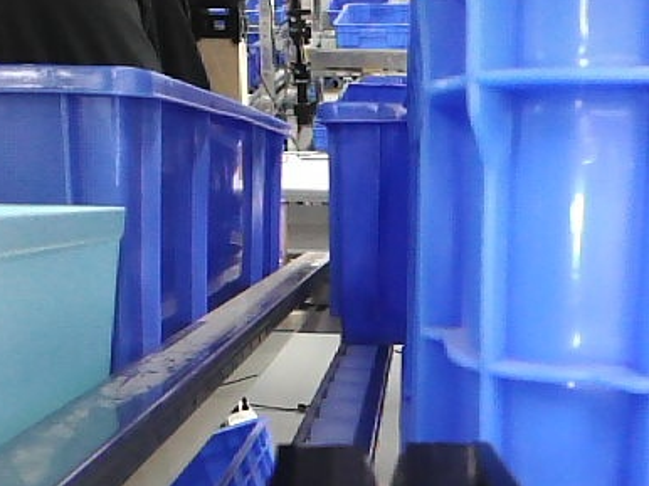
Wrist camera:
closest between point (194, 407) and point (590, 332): point (590, 332)
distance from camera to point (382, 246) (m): 0.632
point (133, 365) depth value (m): 0.435
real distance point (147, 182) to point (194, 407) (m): 0.124
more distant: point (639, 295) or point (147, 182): point (147, 182)
